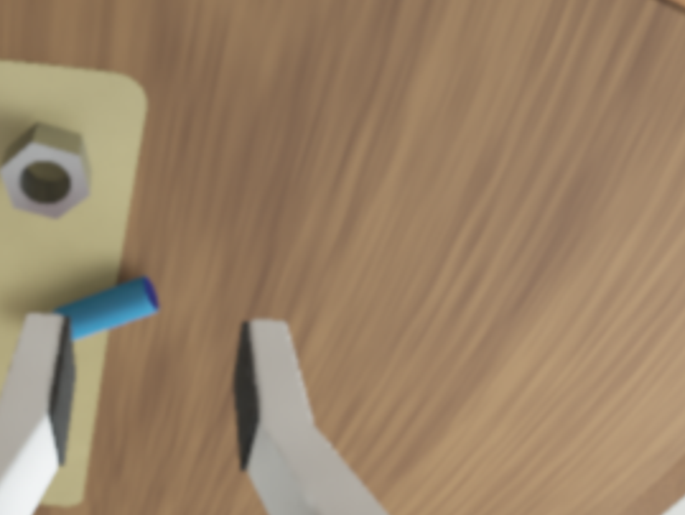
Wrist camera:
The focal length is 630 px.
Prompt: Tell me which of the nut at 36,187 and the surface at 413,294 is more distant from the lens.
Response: the surface at 413,294

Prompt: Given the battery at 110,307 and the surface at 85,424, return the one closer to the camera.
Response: the battery at 110,307

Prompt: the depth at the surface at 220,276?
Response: 23.6 cm

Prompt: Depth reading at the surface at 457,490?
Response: 43.1 cm

